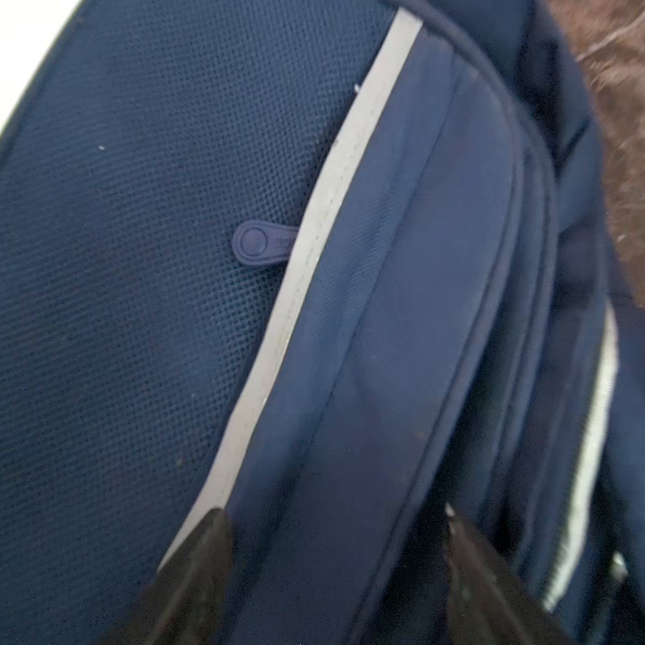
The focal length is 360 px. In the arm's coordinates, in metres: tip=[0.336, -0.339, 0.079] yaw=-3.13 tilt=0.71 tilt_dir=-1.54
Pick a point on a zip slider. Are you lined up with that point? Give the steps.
Zip slider: pixel (261, 240)
Spot straight below the gripper: (330, 526)
Error right in the image ≈ -0.020 m
Error up in the image ≈ 0.074 m
Image right, in the arm's axes = (cos(yaw), sin(yaw)) = (cos(-3.13), sin(-3.13)) = (-1.000, -0.012)
Image up, in the arm's axes = (-sin(yaw), cos(yaw)) = (0.012, -1.000)
Move = error right × image right + error up × image up = -0.020 × (-1.000, -0.012) + 0.074 × (0.012, -1.000) = (0.021, -0.074) m
Target = tip + move = (0.336, -0.339) + (0.021, -0.074) = (0.357, -0.413) m
Length of the move = √(0.021² + (-0.074)²) = 0.077 m
Lined up (within 0.02 m)? 0.077 ≥ 0.02, so no
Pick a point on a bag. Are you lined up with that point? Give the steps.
Bag: pixel (96, 372)
Spot straight below the gripper: (330, 526)
Error right in the image ≈ -0.067 m
Error up in the image ≈ 0.039 m
Image right, in the arm's axes = (cos(yaw), sin(yaw)) = (cos(-3.13), sin(-3.13)) = (-1.000, -0.012)
Image up, in the arm's axes = (-sin(yaw), cos(yaw)) = (0.012, -1.000)
Move = error right × image right + error up × image up = -0.067 × (-1.000, -0.012) + 0.039 × (0.012, -1.000) = (0.067, -0.038) m
Target = tip + move = (0.336, -0.339) + (0.067, -0.038) = (0.403, -0.377) m
Length of the move = √(0.067² + (-0.038)²) = 0.077 m
Lined up (within 0.02 m)? 0.077 ≥ 0.02, so no
